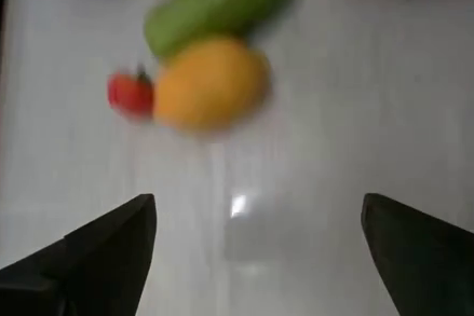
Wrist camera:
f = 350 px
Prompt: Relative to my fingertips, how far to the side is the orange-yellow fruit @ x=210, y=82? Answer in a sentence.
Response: To line the gripper up with the orange-yellow fruit @ x=210, y=82, it needs to move 2.0 centimeters to the left.

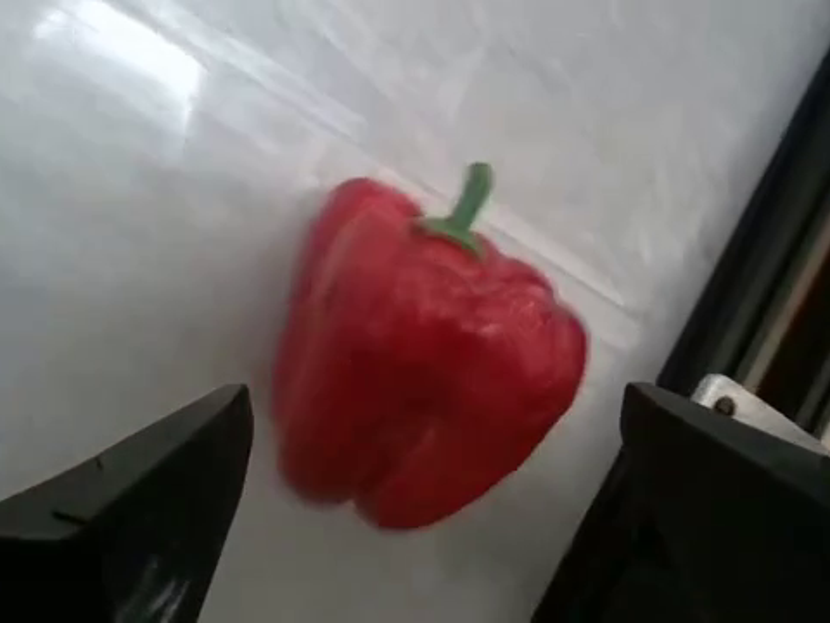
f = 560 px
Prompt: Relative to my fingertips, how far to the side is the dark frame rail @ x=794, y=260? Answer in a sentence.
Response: To line the gripper up with the dark frame rail @ x=794, y=260, it needs to move 16.2 centimeters to the right.

